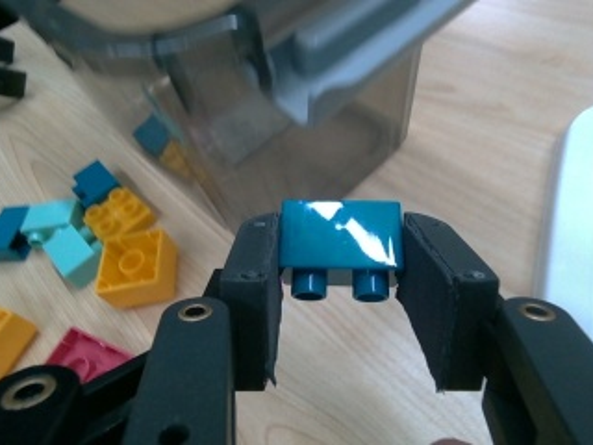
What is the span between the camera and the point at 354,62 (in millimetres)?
110

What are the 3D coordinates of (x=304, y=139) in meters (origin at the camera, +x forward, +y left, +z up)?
(0.165, -0.004, 0.034)

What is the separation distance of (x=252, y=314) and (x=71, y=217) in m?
0.207

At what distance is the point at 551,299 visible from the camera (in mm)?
161

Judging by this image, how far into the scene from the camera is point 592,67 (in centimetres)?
25.1

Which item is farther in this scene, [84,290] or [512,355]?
[84,290]

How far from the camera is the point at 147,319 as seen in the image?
0.669ft

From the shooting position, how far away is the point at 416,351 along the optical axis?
170 mm

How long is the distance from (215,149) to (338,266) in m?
0.070

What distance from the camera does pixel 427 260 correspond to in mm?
80

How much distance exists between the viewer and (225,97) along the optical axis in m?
0.119

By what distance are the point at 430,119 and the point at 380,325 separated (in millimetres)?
140

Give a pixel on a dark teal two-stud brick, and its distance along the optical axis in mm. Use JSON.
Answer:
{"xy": [341, 238], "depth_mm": 95}

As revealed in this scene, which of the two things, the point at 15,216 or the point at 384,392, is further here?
the point at 15,216

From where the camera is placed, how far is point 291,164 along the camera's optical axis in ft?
0.560

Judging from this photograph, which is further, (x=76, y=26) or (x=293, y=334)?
(x=293, y=334)

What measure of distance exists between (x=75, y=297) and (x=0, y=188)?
0.131 meters

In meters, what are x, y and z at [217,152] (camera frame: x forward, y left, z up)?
(0.143, 0.028, 0.024)
